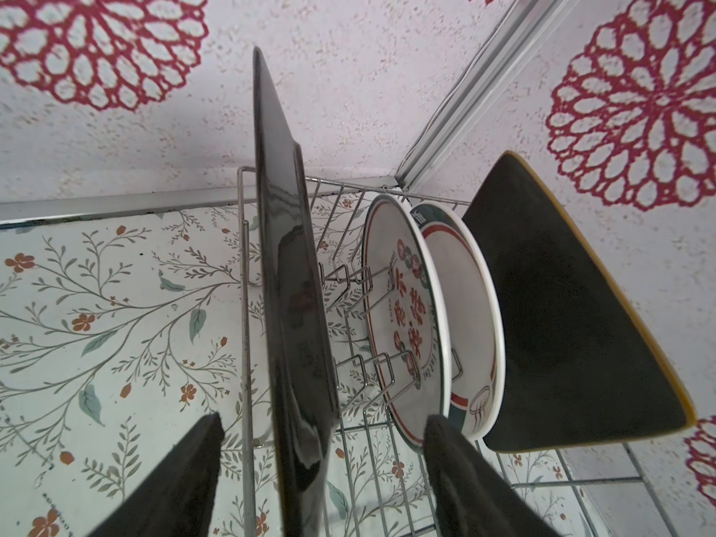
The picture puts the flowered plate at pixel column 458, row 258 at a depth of twenty-four centimetres.
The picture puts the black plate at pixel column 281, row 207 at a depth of twelve centimetres.
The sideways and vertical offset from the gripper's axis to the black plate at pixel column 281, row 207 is two centimetres to the left and five centimetres up.
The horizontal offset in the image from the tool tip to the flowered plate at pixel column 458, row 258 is eleven centimetres to the right.
